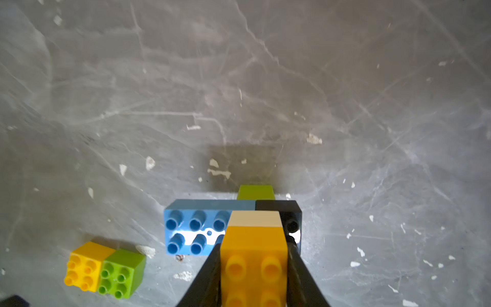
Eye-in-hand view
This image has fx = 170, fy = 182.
What is the lateral distance, with direction, from the gripper tips to the yellow lego brick at pixel x=84, y=264? A rough figure will do. Tell me briefly.
It comes to 0.17 m to the left.

How far is the green brick at pixel x=121, y=273 laterally from where the fingertips are? A rough figure will do. Tell me briefly.
Should be 0.13 m to the left.

How far into the scene is the yellow lego brick at pixel x=84, y=264, counting from the camera? A rough figure will do. Tell me briefly.
The depth is 0.17 m.

How much should the hand move up or down, in its own frame, to line up with the yellow lego brick at pixel x=84, y=264? A rough figure will do. Tell me briefly.
About 0.08 m down.

How far forward along the approach axis does the green brick at pixel x=121, y=273 sit relative to the gripper's fingertips? A rough figure will do. Tell me briefly.
About 0.04 m along the axis.

